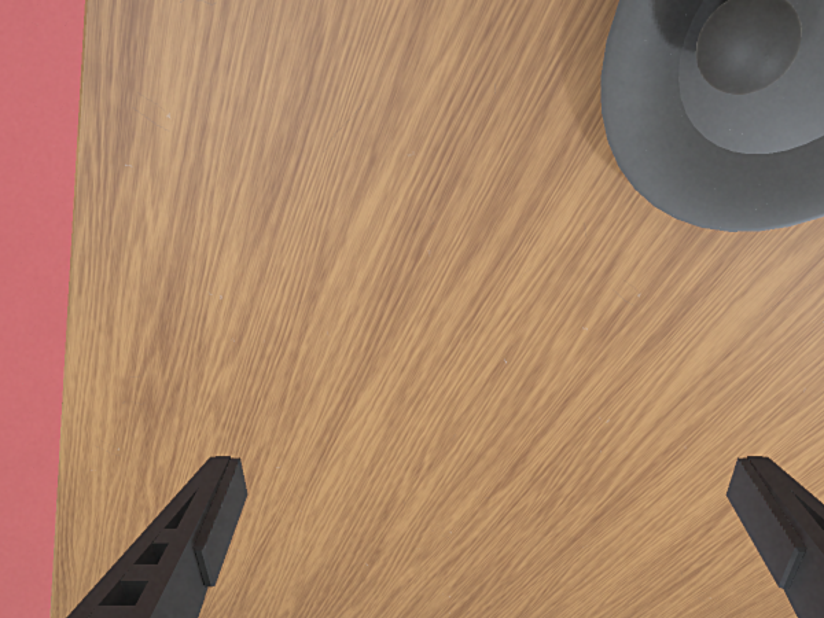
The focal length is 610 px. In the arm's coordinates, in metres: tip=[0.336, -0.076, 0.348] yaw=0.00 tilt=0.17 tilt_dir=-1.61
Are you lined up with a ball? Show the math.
Ball: at (749, 44)
Where the gripper would land: (455, 67)
Gap right in the picture ≈ 0.124 m
Gap up in the picture ≈ 0.021 m
Picture right, in the arm's axes = (cos(yaw), sin(yaw)) = (cos(0.00), sin(0.00)) = (1.000, 0.000)
Picture up, in the arm's axes = (-sin(yaw), cos(yaw)) = (0.000, 1.000)
Move = gap right × picture right + gap up × picture up = 0.124 × (1.000, 0.000) + 0.021 × (0.000, 1.000) = (0.124, 0.021) m
Target = tip + move = (0.336, -0.076) + (0.124, 0.021) = (0.460, -0.055) m
Distance to move = √(0.124² + 0.021²) = 0.126 m
Lined up (within 0.02 m)? 0.126 ≥ 0.02, so no
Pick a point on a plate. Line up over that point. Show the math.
Plate: at (736, 139)
Where the gripper would land: (455, 67)
Gap right in the picture ≈ 0.152 m
Gap up in the picture ≈ -0.037 m
Picture right, in the arm's axes = (cos(yaw), sin(yaw)) = (cos(0.00), sin(0.00)) = (1.000, 0.000)
Picture up, in the arm's axes = (-sin(yaw), cos(yaw)) = (0.000, 1.000)
Move = gap right × picture right + gap up × picture up = 0.152 × (1.000, 0.000) + (-0.037) × (0.000, 1.000) = (0.152, -0.037) m
Target = tip + move = (0.336, -0.076) + (0.152, -0.037) = (0.488, -0.113) m
Distance to move = √(0.152² + (-0.037)²) = 0.156 m
Lined up to begin with (within 0.02 m)? 0.156 ≥ 0.02, so no
